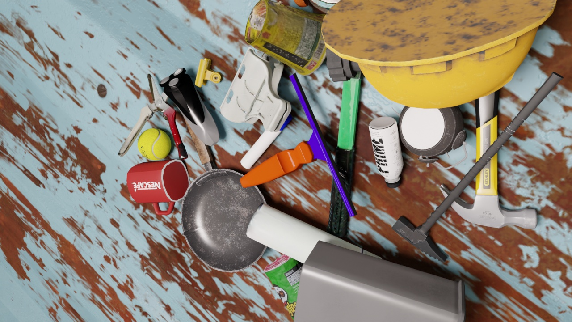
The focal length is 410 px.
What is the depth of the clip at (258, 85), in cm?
68.3
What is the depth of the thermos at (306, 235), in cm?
70.6
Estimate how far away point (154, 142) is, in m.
0.81
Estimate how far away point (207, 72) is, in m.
0.75
